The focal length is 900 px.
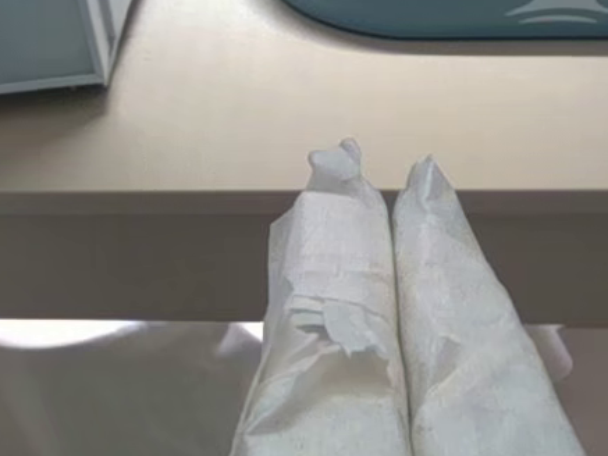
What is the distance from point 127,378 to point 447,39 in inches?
14.94

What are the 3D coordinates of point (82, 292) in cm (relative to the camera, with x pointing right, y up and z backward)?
(-12.0, -3.5, -48.8)

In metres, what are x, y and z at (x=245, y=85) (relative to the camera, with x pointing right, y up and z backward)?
(-0.032, 0.077, -0.499)

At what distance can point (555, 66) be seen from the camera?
1.639 ft

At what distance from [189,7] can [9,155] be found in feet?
0.53

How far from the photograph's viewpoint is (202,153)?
0.46 meters

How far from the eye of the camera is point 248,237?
451 mm

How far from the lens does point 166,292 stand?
19.05 inches

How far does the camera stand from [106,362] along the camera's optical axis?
0.72 meters

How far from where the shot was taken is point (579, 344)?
1004mm

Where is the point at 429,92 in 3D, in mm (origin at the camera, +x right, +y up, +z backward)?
(67, 72, -487)

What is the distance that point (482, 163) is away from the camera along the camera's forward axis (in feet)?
1.44

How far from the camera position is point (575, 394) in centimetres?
95.3

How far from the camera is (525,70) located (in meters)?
0.50
